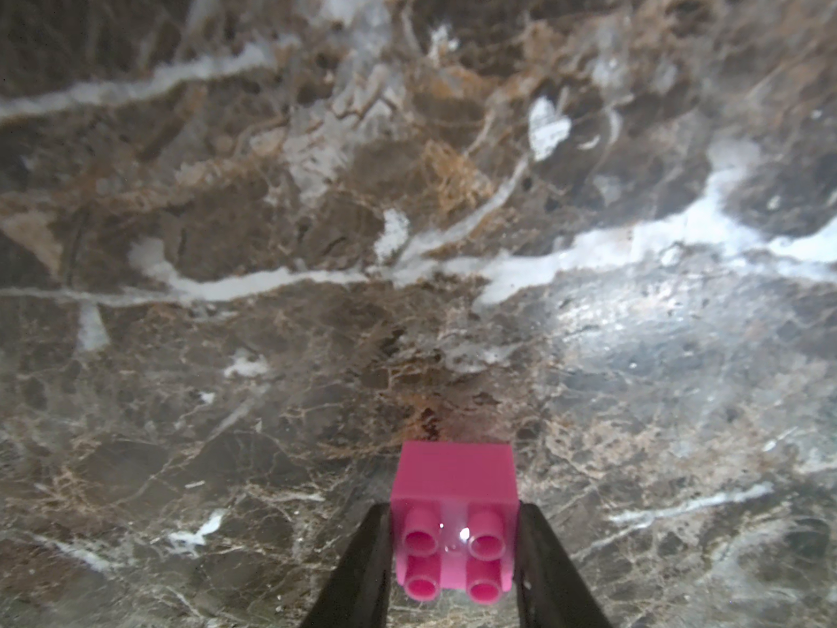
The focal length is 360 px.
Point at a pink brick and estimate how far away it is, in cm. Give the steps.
Pixel: (454, 487)
Opposite edges: (393, 520), (516, 525)
Apparent span = sqrt((516 - 393)^2 + (525 - 520)^2) = 123 px
Actual span: about 3.0 cm
Distance = focal length * actual span / apparent span = 360 * 3.0 / 123 = 8.8 cm
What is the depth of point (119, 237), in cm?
8.6
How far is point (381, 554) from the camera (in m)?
0.079
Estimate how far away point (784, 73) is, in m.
0.069
